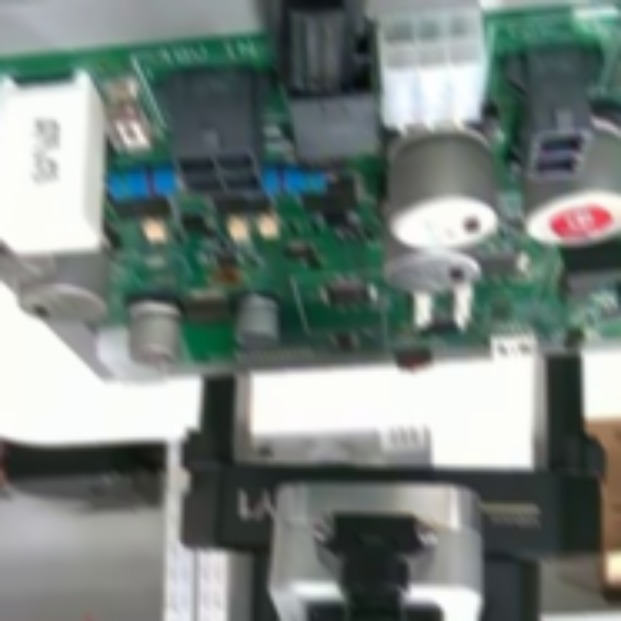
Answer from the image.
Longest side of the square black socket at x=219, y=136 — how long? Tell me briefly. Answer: around 2.0 centimeters
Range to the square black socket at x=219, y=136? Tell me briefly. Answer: It's 14.4 centimeters away.
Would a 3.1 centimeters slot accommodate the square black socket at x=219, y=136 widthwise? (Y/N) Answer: Y.
